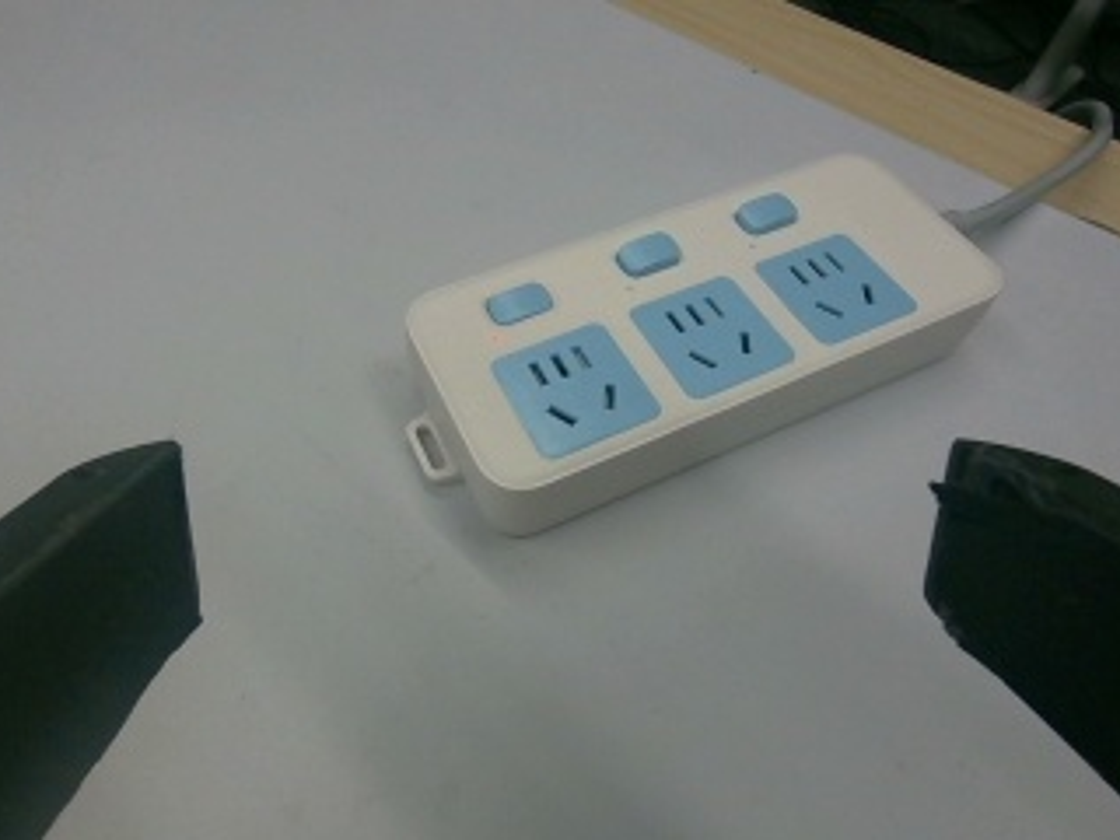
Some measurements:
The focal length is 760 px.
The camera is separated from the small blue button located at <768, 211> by 0.228 m.
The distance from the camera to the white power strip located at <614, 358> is 0.201 m.
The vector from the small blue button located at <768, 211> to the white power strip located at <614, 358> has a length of 0.074 m.
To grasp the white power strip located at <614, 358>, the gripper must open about 0.072 m.
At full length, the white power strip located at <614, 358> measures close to 0.172 m.
